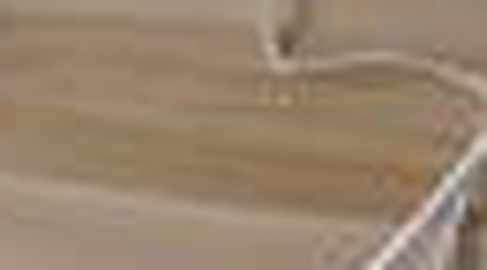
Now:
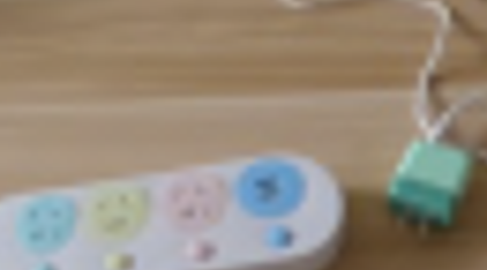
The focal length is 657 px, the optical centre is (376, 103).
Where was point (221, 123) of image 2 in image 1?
[143, 239]
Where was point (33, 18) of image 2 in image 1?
out of view
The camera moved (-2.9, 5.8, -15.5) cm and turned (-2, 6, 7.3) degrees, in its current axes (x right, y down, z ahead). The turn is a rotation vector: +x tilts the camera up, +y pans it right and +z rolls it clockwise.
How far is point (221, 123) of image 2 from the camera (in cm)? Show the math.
Same point in image 1: (143, 239)
Lens distortion: too large to triangulate
Depth by eye: about 44.9 cm
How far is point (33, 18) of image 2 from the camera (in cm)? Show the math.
Same point in image 1: out of view, so can't triangulate
Depth by eye: about 52.8 cm
